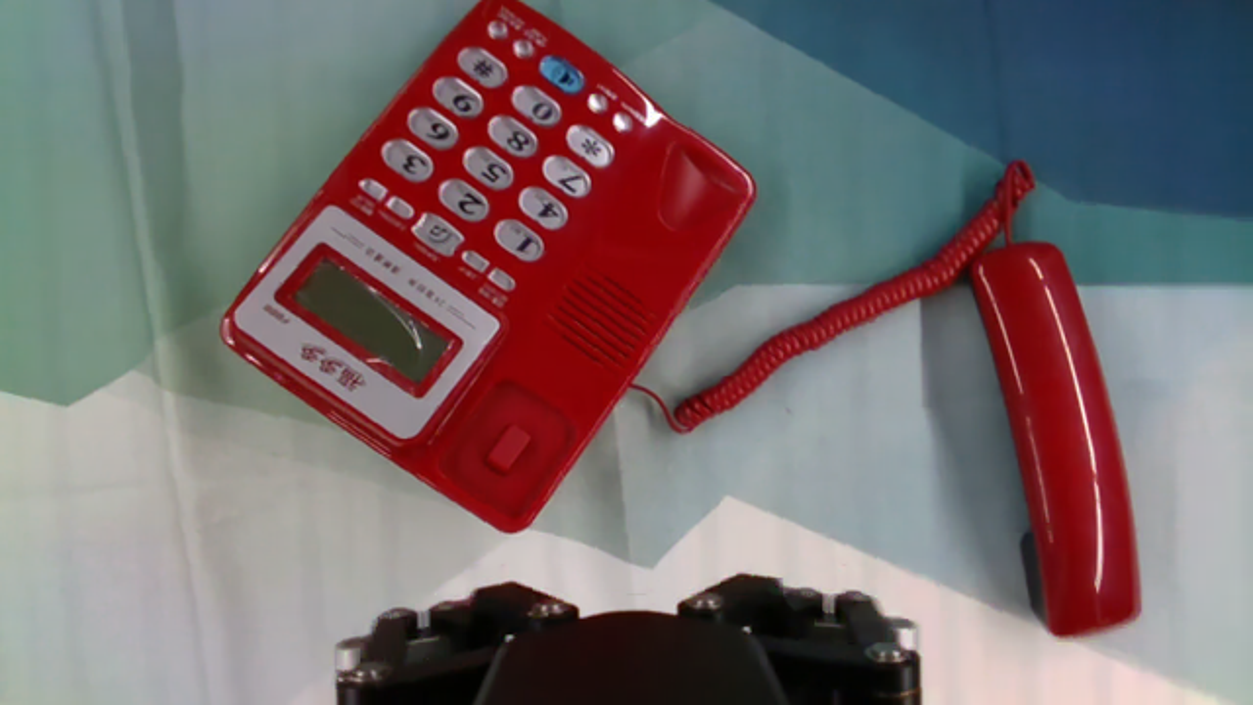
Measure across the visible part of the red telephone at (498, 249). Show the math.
Actual size ≈ 19.5 cm
Opposite edges: (362, 440), (622, 77)
Size in pixels = sqrt((622 - 362)^2 + (440 - 77)^2) = 447 px
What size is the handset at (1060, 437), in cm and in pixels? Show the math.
Actual size ≈ 18.8 cm
Opposite edges: (1024, 244), (1096, 629)
Size in pixels = sqrt((1096 - 1024)^2 + (629 - 244)^2) = 392 px
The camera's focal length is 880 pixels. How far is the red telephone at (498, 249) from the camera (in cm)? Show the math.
Distance = focal length * actual size / size in pixels = 880 * 19.5 / 447 = 38.4 cm
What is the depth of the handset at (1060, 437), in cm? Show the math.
Distance = focal length * actual size / size in pixels = 880 * 18.8 / 392 = 42.2 cm
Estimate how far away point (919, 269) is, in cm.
42.6
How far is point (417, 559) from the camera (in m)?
0.449
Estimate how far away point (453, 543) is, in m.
0.449
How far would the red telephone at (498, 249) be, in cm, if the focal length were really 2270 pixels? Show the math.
Distance = focal length * actual size / size in pixels = 2270 * 19.5 / 447 = 99.0 cm
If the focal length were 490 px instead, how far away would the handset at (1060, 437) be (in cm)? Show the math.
Distance = focal length * actual size / size in pixels = 490 * 18.8 / 392 = 23.5 cm
